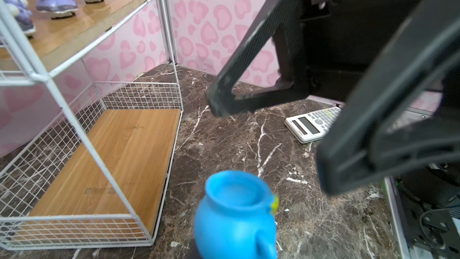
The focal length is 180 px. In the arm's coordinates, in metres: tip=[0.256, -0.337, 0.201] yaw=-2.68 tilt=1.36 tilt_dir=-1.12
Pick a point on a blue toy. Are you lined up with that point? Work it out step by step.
Blue toy: pixel (235, 221)
Spot straight below the gripper: (229, 231)
Error right in the image ≈ 0.001 m
Error up in the image ≈ -0.016 m (measured in the arm's xy plane; from this camera angle, the point appears above the landing spot)
Image right, in the arm's axes = (cos(yaw), sin(yaw)) = (cos(-2.68), sin(-2.68)) = (-0.895, -0.445)
Image up, in the arm's axes = (-sin(yaw), cos(yaw)) = (0.445, -0.895)
Move = error right * image right + error up * image up = 0.001 * (-0.895, -0.445) + (-0.016) * (0.445, -0.895) = (-0.008, 0.014) m
Target = tip + move = (0.256, -0.337) + (-0.008, 0.014) = (0.248, -0.323) m
Distance to move = sqrt((-0.008)^2 + 0.014^2) = 0.016 m
Lined up (within 0.02 m)? 0.016 < 0.02, so yes
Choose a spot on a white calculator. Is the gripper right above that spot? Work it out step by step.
White calculator: pixel (312, 124)
Spot straight below the gripper: (229, 231)
Error right in the image ≈ 0.210 m
Error up in the image ≈ 0.311 m
Image right, in the arm's axes = (cos(yaw), sin(yaw)) = (cos(-2.68), sin(-2.68)) = (-0.895, -0.445)
Image up, in the arm's axes = (-sin(yaw), cos(yaw)) = (0.445, -0.895)
Move = error right * image right + error up * image up = 0.210 * (-0.895, -0.445) + 0.311 * (0.445, -0.895) = (-0.050, -0.372) m
Target = tip + move = (0.256, -0.337) + (-0.050, -0.372) = (0.206, -0.709) m
Distance to move = sqrt((-0.050)^2 + (-0.372)^2) = 0.375 m
Lined up (within 0.02 m)? 0.375 >= 0.02, so no
